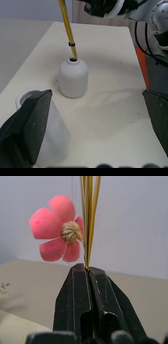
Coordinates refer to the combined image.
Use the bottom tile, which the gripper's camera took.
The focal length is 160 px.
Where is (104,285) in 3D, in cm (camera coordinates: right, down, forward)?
(0.9, 1.1, 7.2)

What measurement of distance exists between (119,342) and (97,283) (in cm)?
2.7

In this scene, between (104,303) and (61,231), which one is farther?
(61,231)

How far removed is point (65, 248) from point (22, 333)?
35.0 cm

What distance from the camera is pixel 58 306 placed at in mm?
64

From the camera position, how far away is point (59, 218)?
10.6 cm

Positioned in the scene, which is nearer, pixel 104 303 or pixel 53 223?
pixel 104 303

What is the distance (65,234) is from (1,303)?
49.1cm

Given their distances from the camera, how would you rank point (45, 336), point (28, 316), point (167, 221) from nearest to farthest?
1. point (45, 336)
2. point (28, 316)
3. point (167, 221)

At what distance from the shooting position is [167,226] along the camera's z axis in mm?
570

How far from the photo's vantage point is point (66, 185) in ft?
2.18

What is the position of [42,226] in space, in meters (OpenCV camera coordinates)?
(-0.026, -0.021, 0.096)

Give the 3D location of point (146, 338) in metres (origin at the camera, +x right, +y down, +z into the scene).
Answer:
(0.020, 0.025, 0.052)

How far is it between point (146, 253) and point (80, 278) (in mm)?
597

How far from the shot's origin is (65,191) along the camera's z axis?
0.67m

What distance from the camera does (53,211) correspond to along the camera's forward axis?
0.347 feet

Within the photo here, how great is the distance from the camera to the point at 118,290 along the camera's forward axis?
0.07 metres

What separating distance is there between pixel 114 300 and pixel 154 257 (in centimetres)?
60.4

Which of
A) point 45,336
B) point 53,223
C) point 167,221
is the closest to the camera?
point 45,336

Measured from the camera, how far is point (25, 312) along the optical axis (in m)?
0.46

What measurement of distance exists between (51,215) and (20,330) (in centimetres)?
37.8

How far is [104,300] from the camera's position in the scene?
0.06m
